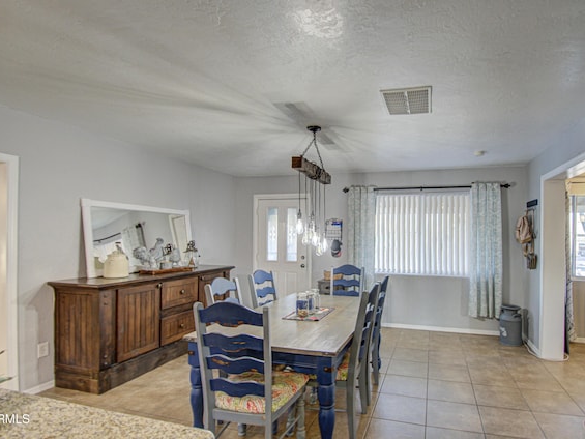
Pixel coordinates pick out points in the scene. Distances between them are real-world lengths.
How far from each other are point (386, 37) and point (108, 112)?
2.39 metres

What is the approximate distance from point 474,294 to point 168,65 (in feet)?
16.7

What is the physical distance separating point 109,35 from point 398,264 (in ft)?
16.8

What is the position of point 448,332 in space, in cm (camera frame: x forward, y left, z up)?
(587, -227, -165)

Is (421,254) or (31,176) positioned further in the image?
(421,254)

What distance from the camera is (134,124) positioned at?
3686mm

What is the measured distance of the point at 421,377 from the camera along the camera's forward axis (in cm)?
403

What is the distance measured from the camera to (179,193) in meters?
5.40

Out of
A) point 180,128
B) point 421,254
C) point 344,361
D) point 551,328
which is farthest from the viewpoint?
point 421,254

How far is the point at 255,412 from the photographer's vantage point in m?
2.24

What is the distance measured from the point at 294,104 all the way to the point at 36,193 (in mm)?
2359

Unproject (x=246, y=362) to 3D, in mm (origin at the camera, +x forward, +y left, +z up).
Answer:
(2183, 249, -781)

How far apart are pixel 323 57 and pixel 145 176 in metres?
3.17

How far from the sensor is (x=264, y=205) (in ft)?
22.9

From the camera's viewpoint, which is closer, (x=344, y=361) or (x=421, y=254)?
(x=344, y=361)

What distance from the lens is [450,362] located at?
451cm

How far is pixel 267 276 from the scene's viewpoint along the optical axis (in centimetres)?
406

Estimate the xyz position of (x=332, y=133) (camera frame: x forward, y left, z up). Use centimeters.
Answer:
(394, -39, 85)

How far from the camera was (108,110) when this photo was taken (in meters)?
3.27

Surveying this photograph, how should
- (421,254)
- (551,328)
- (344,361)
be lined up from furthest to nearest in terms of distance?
(421,254), (551,328), (344,361)

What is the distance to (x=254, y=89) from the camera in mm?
2769

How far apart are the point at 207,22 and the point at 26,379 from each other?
3.27 meters
